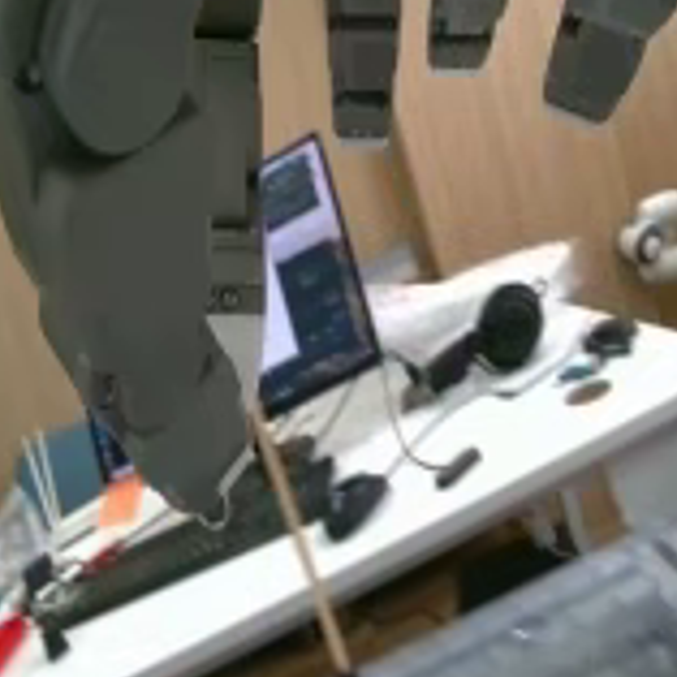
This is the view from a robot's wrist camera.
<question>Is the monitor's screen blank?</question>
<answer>No, it's showing windows.</answer>
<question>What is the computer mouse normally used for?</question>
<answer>It is used to move the pointer and click on things on a computer.</answer>
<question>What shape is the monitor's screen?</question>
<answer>The screen is rectangular.</answer>
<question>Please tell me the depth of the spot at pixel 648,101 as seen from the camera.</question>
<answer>263 cm</answer>
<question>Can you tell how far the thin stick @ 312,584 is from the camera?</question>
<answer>31 cm</answer>
